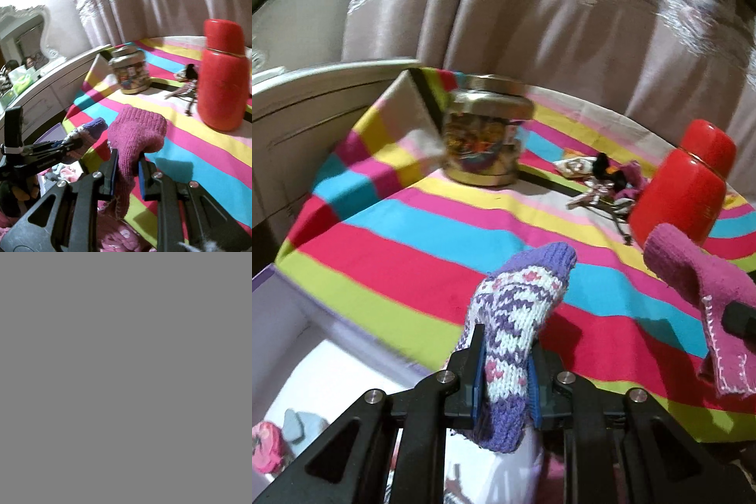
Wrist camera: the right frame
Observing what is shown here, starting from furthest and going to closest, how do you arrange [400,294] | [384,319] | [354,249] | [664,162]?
[664,162]
[354,249]
[400,294]
[384,319]

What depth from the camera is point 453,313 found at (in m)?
0.189

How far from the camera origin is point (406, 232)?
0.825ft

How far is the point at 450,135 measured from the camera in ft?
1.041

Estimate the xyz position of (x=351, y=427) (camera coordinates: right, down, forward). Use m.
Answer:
(-0.047, 0.052, 0.046)

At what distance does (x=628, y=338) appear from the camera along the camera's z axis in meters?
0.200

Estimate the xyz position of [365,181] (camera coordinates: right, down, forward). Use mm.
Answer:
(-179, -94, 266)

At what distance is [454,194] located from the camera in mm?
328

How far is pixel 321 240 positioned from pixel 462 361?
237 mm

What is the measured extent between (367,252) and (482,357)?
189 millimetres

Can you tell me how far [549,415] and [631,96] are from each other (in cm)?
66.4

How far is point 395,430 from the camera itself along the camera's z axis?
0.190 feet

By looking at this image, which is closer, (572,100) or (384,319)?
(384,319)

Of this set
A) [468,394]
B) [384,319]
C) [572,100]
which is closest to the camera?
[468,394]

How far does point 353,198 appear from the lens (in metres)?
0.253

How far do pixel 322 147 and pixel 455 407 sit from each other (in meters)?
0.415

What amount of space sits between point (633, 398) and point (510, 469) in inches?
4.44

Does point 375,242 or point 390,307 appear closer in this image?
point 390,307

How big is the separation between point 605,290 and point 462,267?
15.2cm

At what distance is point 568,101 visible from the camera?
1.643 feet

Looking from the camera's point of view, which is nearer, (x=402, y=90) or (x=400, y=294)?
(x=400, y=294)

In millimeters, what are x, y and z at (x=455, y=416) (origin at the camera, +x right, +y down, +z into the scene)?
(-16, 51, 62)

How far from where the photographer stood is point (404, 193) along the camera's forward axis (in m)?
0.308
